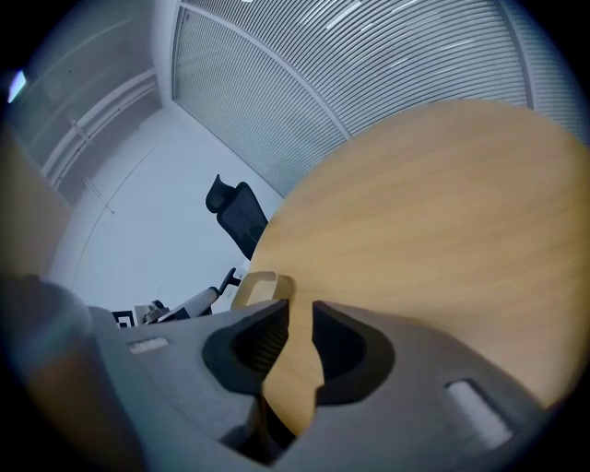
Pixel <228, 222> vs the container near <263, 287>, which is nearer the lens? Should be the container near <263, 287>.
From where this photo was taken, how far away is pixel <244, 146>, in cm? Somewhere near 138.1 centimetres.
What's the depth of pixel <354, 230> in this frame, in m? Its depth is about 0.276 metres.
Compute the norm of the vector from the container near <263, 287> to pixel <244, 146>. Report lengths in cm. Roughly 160.3 centimetres.
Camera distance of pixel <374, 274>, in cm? The camera is 19.2 centimetres from pixel <374, 274>.
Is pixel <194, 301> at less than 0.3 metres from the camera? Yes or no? Yes.
